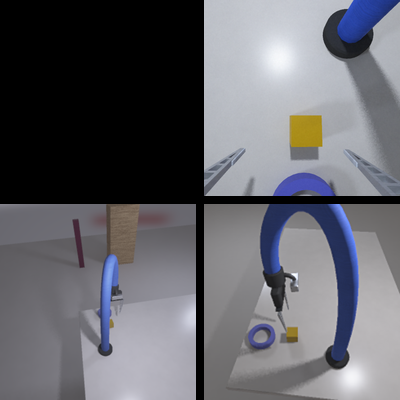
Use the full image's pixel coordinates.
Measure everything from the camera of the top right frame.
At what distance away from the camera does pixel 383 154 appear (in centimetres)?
27.2

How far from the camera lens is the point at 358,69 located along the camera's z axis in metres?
0.287

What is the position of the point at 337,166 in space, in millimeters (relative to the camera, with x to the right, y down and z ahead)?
(60, 118, 258)

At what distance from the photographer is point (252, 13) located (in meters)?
0.273

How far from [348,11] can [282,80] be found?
148 mm

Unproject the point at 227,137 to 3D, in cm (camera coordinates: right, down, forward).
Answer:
(-12.4, 6.5, 23.8)

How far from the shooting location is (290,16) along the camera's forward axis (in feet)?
0.927

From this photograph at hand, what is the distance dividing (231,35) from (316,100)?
197 millimetres

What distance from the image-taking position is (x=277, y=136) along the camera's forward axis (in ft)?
0.820

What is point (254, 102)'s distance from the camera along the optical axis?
0.826 feet

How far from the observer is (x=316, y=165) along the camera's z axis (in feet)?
0.830

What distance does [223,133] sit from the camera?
238 mm

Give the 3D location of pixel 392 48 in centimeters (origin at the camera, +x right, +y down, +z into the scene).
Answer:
(17.6, -9.7, 30.3)

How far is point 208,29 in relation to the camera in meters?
0.257

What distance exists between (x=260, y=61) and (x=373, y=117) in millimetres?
229

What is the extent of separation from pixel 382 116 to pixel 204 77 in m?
0.326
